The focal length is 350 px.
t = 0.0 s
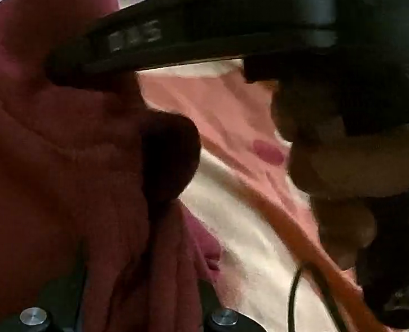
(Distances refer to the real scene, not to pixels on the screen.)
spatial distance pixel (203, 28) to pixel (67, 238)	3.1 inches
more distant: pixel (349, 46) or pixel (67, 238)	Pixel (67, 238)
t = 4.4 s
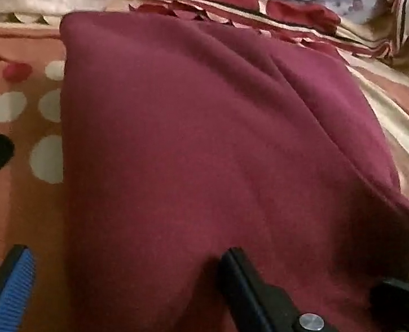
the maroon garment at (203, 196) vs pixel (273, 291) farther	The maroon garment at (203, 196)
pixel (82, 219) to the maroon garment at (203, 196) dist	1.8 inches
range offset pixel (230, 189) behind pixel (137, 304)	1.4 inches
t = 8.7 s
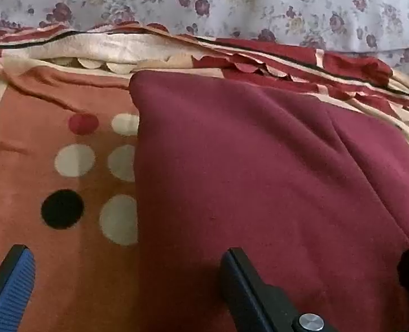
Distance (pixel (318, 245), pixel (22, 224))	6.5 inches
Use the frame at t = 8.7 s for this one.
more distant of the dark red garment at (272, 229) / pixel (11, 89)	Pixel (11, 89)
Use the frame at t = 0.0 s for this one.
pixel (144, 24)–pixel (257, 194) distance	8.1 inches
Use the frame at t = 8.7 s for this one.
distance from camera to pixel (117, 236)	7.8 inches
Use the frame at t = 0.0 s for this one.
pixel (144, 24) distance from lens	3.1 inches
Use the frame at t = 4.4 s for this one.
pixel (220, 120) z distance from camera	6.3 inches
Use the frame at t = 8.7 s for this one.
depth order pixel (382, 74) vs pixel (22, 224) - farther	Pixel (382, 74)
